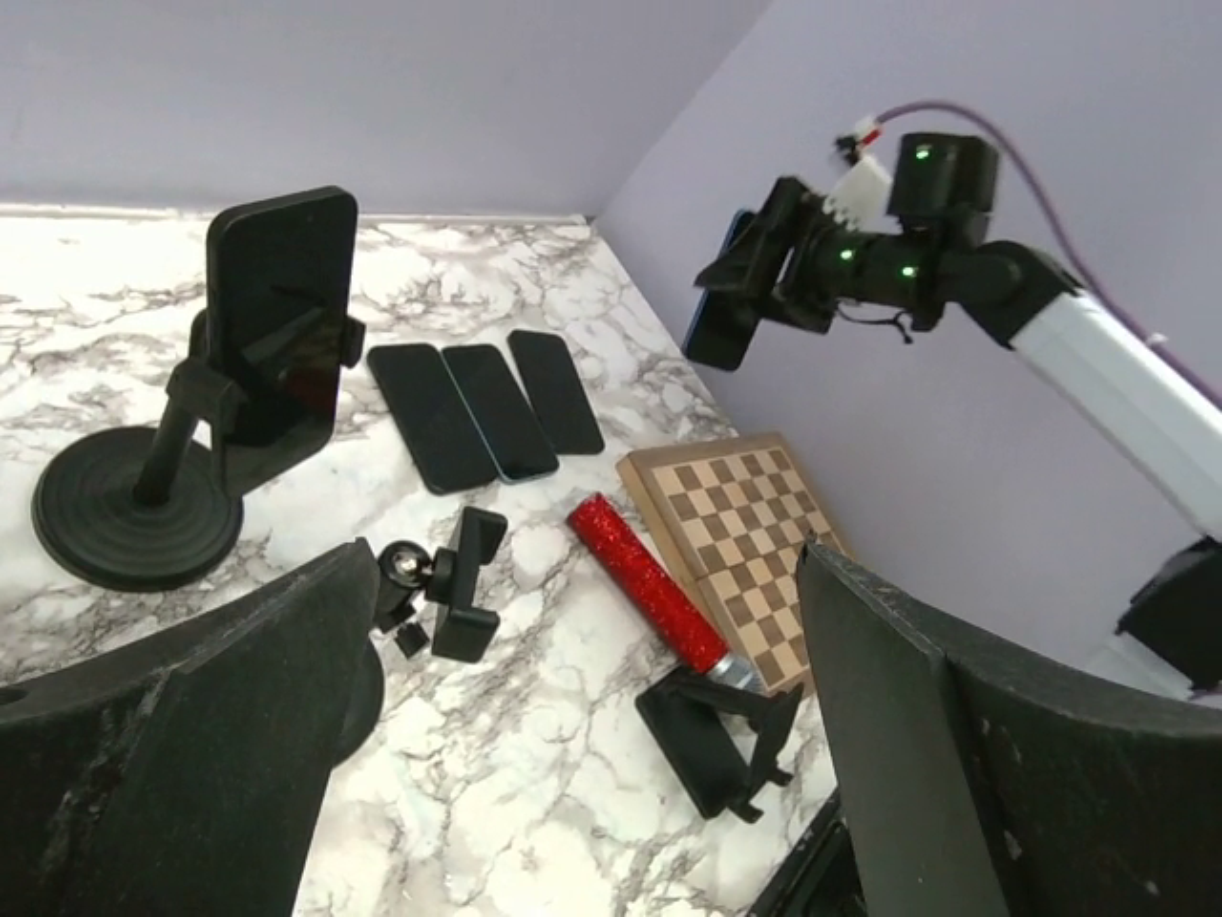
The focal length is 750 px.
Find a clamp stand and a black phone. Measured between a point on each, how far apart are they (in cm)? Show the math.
Clamp stand: at (680, 707), depth ≈ 64.2 cm
Black phone: at (524, 457), depth ≈ 68.8 cm
Gap in the image plane ≈ 25.7 cm
Depth gap = 68.8 − 64.2 = 4.6 cm
Total distance = √(gap in the image plane² + depth gap²) = √(25.7² + 4.6²) = 26.1 cm
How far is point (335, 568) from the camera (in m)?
0.13
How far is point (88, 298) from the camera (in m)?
0.52
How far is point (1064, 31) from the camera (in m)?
0.69
